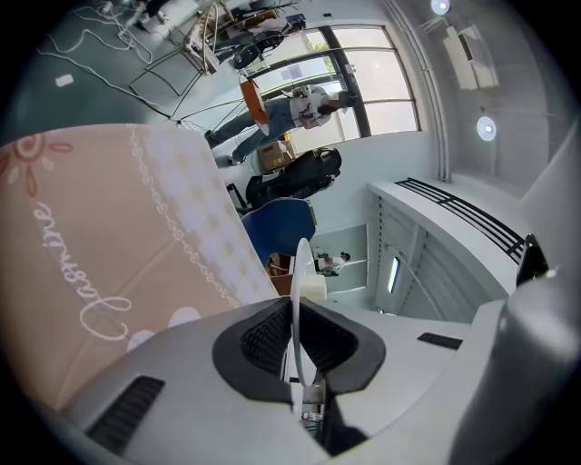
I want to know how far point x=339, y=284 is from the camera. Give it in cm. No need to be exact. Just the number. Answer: 507
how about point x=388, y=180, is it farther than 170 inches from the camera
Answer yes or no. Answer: No
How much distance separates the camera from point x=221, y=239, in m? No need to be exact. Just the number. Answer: 0.29
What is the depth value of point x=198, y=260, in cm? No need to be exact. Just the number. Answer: 21
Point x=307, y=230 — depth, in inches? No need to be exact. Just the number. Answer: 40
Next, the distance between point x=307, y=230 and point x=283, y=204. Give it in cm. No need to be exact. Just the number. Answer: 27
